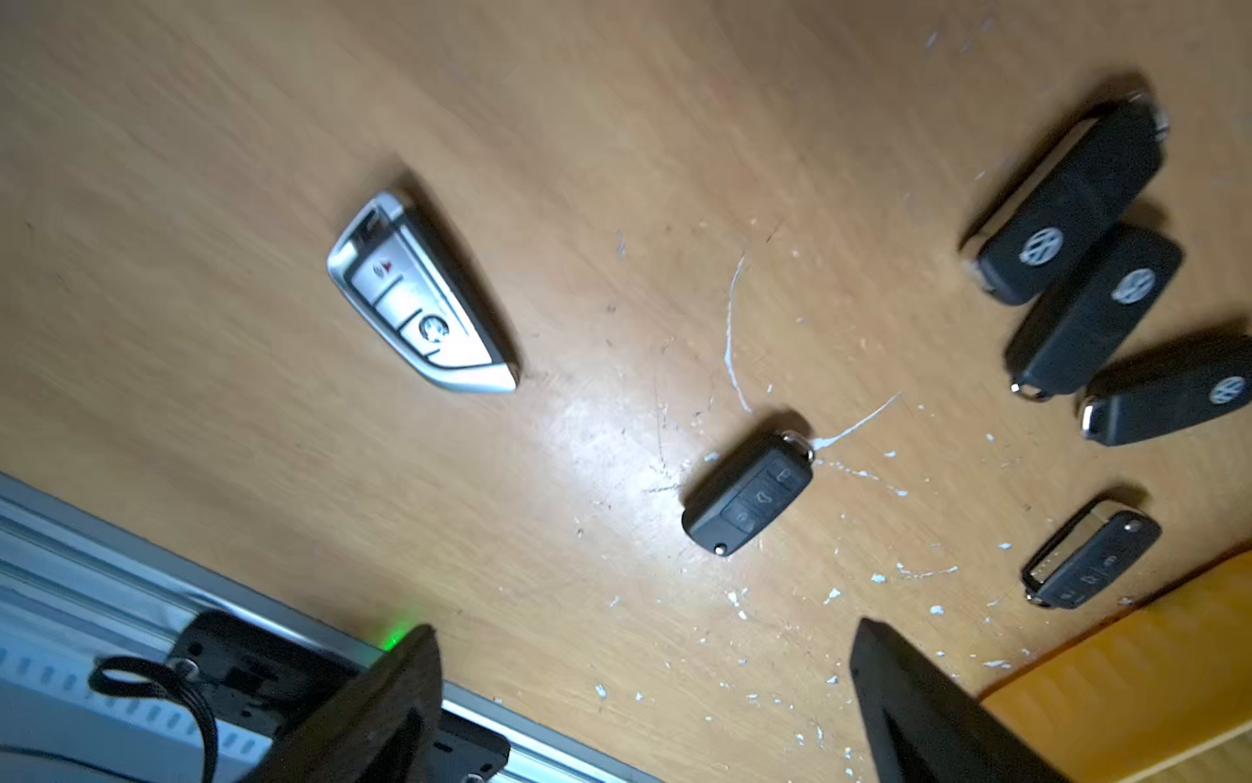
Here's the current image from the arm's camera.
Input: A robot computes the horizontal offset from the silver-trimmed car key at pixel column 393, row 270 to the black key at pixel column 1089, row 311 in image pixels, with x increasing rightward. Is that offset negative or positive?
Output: Positive.
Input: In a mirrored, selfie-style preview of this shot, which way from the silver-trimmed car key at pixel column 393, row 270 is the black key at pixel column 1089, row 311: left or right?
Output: Left.
